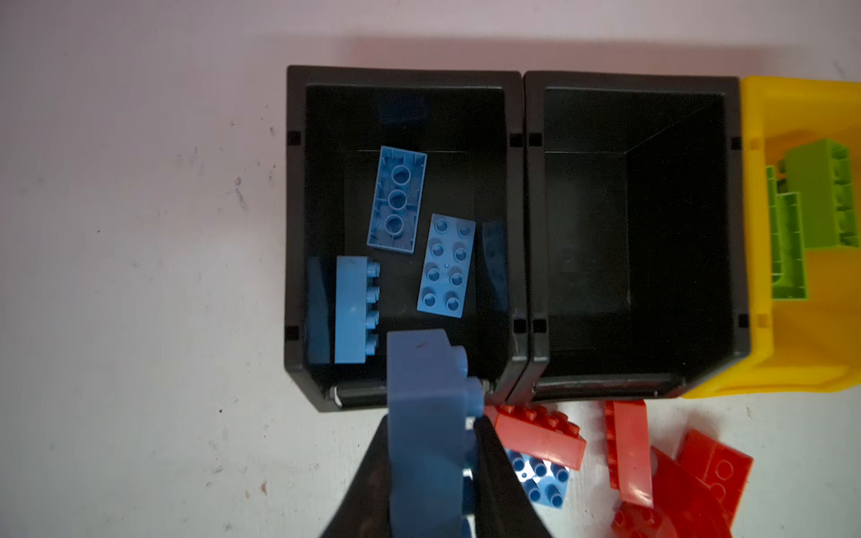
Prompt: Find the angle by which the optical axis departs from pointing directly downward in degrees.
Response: Approx. 3°.

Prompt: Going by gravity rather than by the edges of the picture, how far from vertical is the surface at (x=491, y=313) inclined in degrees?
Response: Approx. 3°.

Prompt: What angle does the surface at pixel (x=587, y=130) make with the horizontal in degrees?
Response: Approx. 88°.

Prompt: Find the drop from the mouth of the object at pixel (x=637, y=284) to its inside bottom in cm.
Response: Approx. 7.5 cm.

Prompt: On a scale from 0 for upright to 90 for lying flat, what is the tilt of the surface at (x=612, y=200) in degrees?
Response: Approx. 89°.

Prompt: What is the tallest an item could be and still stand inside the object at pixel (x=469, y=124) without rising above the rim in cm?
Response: Approx. 7.8 cm.

